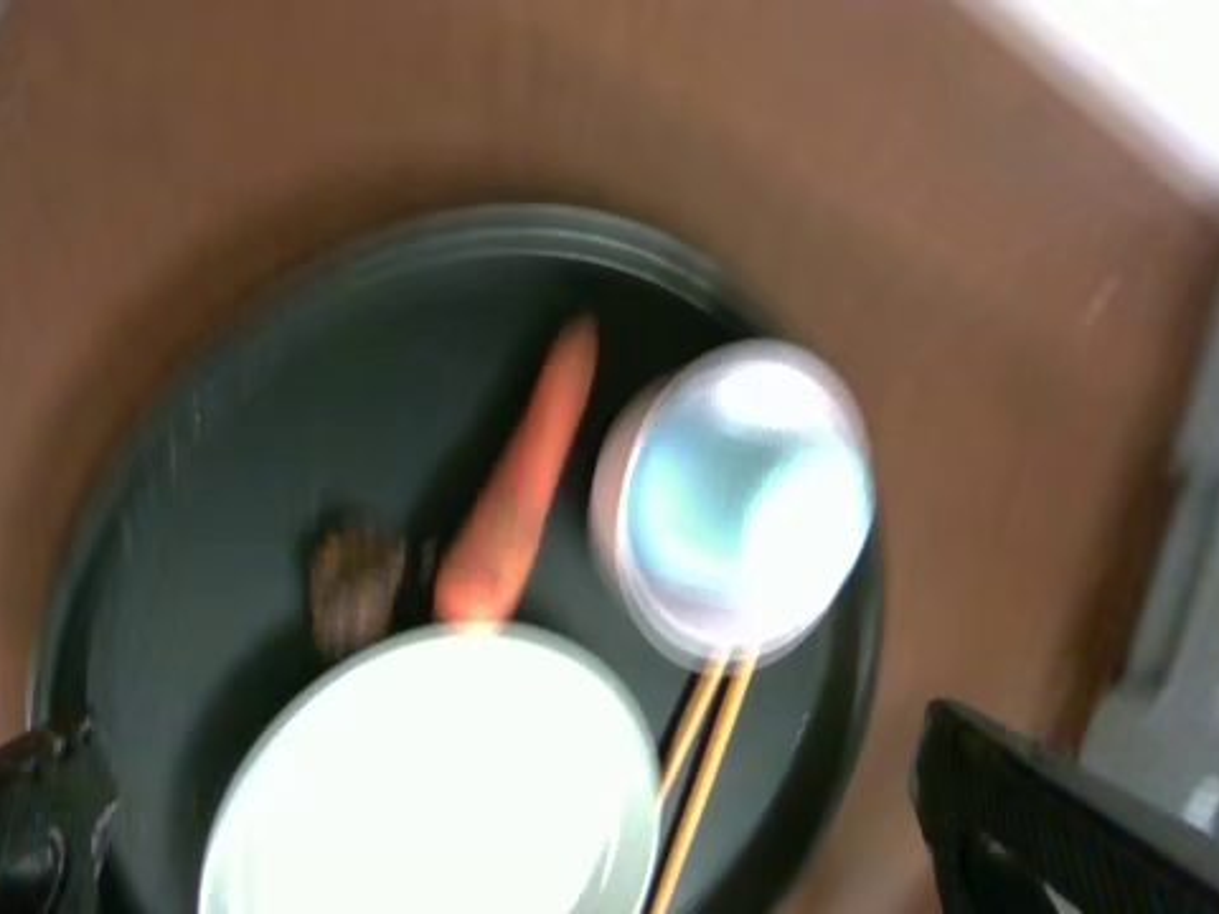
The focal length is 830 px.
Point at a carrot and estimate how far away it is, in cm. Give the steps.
Position in the image: (486, 567)
Endpoints: (464, 620), (585, 318)
Size in the image = √((585 - 464)² + (620 - 318)²) = 325 px
Actual size ≈ 13.0 cm
Depth = focal length · actual size / size in the image = 830 · 13.0 / 325 = 33.2 cm
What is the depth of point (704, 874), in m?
0.392
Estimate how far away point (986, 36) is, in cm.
43.2
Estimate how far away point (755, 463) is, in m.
0.288
